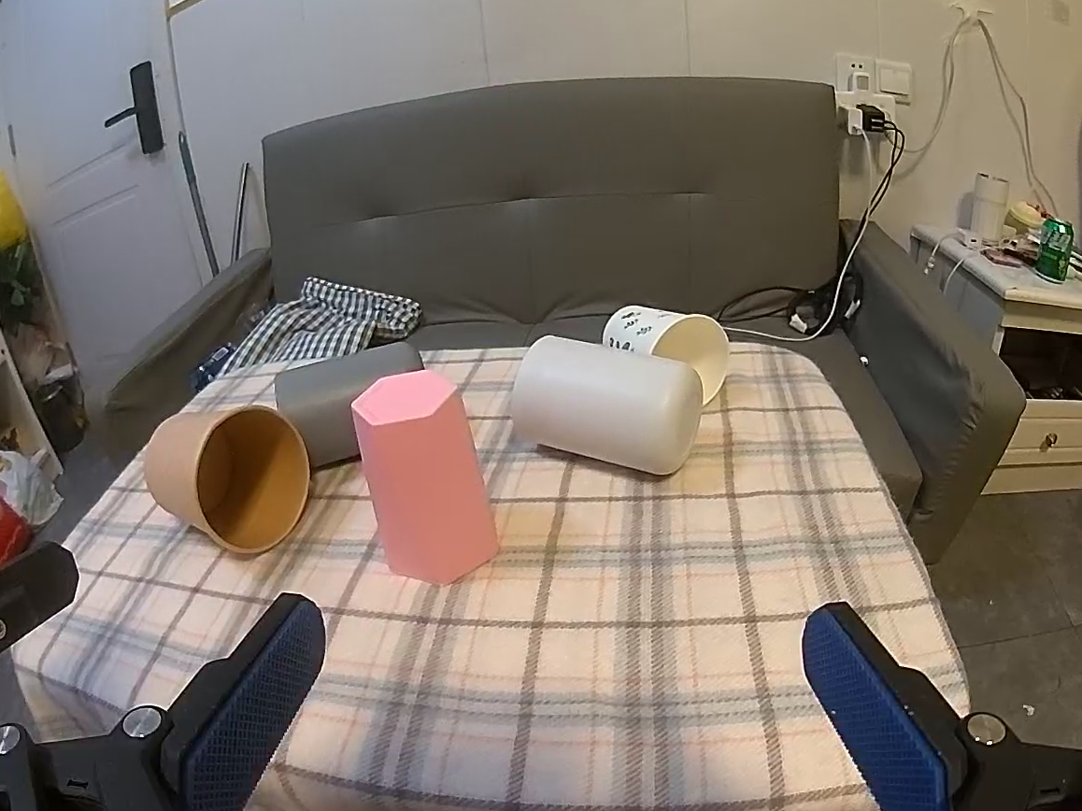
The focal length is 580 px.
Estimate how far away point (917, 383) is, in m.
0.69
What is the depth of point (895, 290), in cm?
76.7
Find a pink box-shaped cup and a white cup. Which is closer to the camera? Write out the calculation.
Pink box-shaped cup: at (428, 497), depth ≈ 26.8 cm
White cup: at (651, 332), depth ≈ 38.7 cm
Comparison: 26.8 < 38.7
Closer: pink box-shaped cup
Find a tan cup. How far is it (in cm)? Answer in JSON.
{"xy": [231, 471], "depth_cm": 36.4}
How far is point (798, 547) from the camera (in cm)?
29.1
